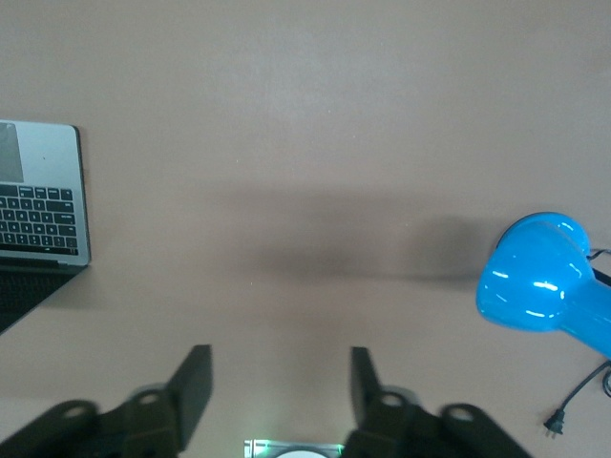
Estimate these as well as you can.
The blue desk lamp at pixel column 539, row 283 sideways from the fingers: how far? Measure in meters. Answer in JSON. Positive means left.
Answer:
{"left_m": -0.216}
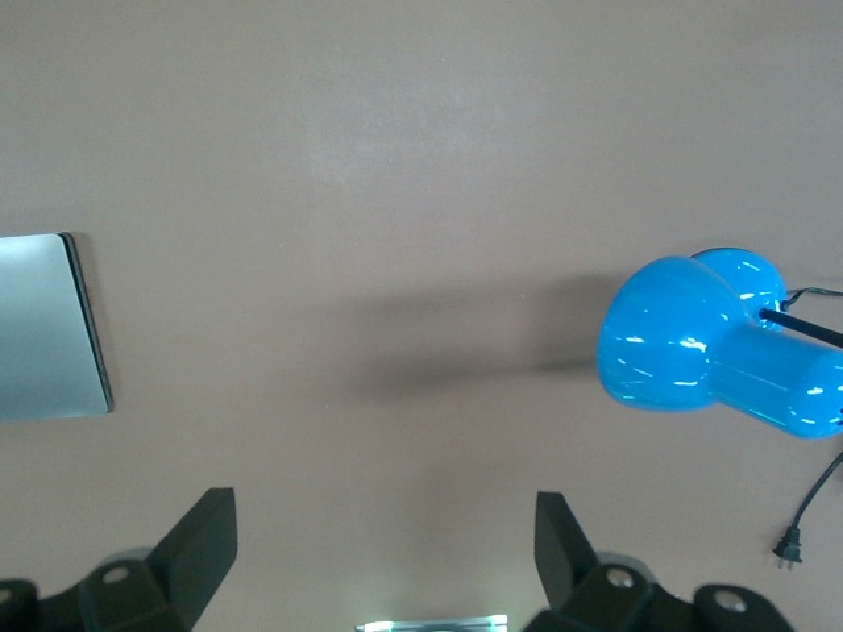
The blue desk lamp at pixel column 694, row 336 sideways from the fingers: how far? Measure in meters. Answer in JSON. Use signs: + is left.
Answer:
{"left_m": -0.179}
